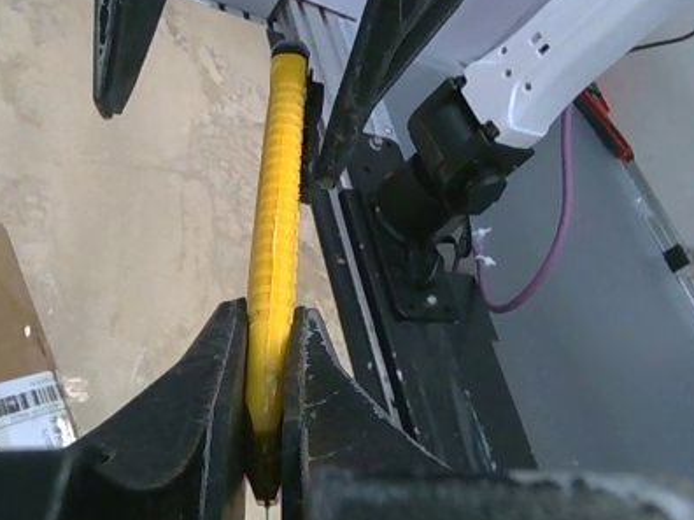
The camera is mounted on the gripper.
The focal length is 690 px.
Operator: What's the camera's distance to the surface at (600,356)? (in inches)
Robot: 27.2 inches
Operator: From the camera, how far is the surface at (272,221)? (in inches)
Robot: 5.6 inches
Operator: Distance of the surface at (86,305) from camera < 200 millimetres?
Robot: no
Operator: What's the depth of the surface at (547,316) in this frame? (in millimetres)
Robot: 678 millimetres
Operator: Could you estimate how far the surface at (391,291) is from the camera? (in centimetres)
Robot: 56.2 centimetres
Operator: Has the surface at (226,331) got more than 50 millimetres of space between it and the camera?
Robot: yes
